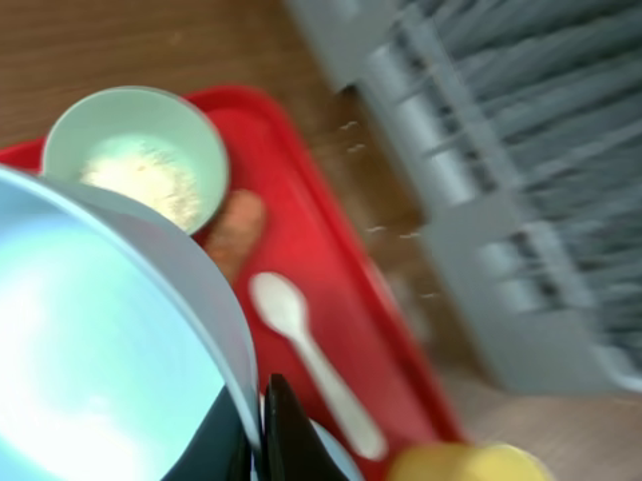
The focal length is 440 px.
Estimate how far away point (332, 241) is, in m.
0.367
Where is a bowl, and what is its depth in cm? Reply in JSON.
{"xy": [129, 119], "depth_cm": 32.1}
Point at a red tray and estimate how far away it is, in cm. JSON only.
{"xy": [309, 249], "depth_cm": 35.9}
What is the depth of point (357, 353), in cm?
34.4
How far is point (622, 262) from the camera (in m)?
0.366
